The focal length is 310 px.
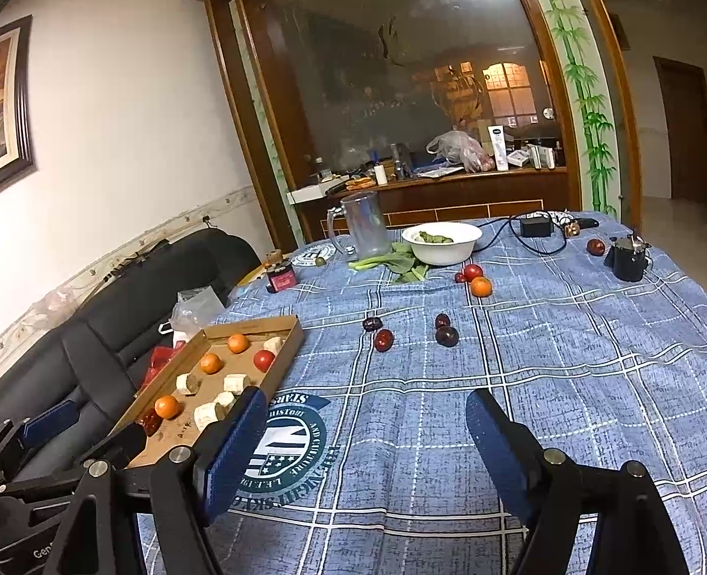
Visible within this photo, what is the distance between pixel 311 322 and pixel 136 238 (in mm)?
1275

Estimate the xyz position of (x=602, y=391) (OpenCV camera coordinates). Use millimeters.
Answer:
(238, 96, 216)

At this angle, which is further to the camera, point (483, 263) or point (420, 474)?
point (483, 263)

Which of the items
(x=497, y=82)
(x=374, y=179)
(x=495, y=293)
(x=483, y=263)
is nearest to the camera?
(x=495, y=293)

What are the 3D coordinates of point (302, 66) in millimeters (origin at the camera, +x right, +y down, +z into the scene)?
(-261, -1103, 1259)

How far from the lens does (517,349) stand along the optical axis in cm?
31.4

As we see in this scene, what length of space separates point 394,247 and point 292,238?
122.8 cm

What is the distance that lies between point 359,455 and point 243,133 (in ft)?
5.46

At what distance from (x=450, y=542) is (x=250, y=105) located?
6.161ft

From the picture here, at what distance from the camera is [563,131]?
76.5cm

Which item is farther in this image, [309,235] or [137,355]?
[309,235]

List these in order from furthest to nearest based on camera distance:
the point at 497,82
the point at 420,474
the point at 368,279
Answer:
the point at 497,82 → the point at 368,279 → the point at 420,474

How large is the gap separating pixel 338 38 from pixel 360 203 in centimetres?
109.1

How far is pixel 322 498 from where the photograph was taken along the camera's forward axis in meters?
0.22

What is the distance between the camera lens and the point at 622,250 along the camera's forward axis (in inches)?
13.46

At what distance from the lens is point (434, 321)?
0.41 metres

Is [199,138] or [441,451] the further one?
[199,138]

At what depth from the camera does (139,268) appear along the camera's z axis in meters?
1.16

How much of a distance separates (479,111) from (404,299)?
968mm

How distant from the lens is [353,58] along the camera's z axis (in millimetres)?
1122

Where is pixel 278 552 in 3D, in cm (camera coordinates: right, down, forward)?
(-6.1, 20.4, 17.3)

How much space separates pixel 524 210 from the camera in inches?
37.71

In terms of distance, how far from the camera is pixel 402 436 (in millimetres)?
259
